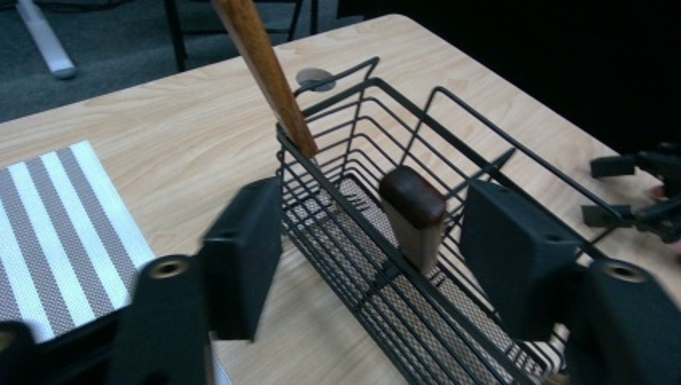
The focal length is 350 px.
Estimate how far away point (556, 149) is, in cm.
42.9
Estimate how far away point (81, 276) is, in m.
0.243
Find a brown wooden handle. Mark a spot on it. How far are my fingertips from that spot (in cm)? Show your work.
Where the fingertips would meet: pixel (370, 215), depth ≈ 11.4 cm
Brown wooden handle: pixel (273, 82), depth ≈ 14.3 cm
Ahead = object depth - fingertip depth = 14.3 - 11.4 = 2.9 cm
Right of the fingertips ≈ -3.7 cm
Down from the fingertips ≈ -5.3 cm
Distance = √(ahead² + right² + down²) = √(2.9² + (-3.7)² + (-5.3)²) = 7.1 cm
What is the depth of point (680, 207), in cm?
30.1
